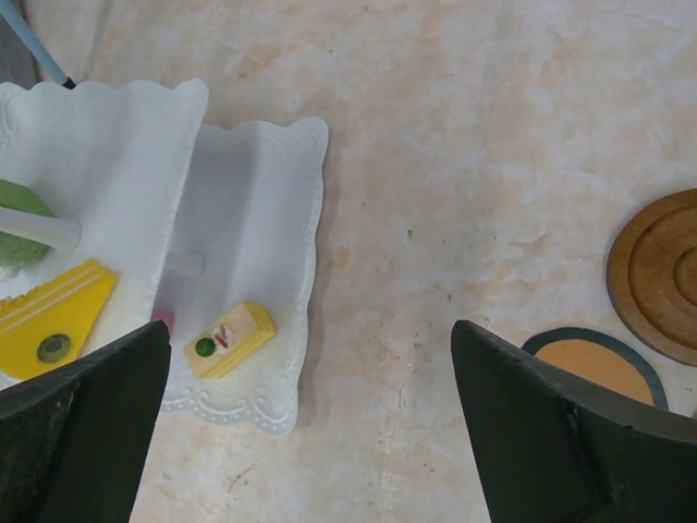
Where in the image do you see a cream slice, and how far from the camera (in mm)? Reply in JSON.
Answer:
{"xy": [231, 338], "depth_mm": 342}

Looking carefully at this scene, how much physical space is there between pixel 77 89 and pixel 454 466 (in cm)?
35.2

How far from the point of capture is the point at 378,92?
1.277 ft

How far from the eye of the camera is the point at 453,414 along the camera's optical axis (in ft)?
1.068

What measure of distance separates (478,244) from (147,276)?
223mm

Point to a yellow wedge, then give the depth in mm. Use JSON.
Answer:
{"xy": [41, 316], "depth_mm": 245}

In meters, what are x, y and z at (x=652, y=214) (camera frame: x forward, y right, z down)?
(0.305, 0.191, -0.030)

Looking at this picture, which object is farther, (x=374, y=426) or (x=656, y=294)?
(x=374, y=426)

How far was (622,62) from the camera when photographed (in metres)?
0.338

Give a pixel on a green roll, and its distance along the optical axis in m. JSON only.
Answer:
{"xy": [20, 251], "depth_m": 0.279}

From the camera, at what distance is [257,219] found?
39.5 cm

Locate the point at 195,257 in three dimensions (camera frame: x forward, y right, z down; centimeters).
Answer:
(40.4, -13.4, -0.3)

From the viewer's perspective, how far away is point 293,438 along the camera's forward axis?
355mm

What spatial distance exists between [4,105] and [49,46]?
0.273m

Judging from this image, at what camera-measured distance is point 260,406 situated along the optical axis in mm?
353

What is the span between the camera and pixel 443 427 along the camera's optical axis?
326 millimetres

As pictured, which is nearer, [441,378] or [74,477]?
[74,477]

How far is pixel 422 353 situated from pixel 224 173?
8.96 inches

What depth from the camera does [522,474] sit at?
0.100m
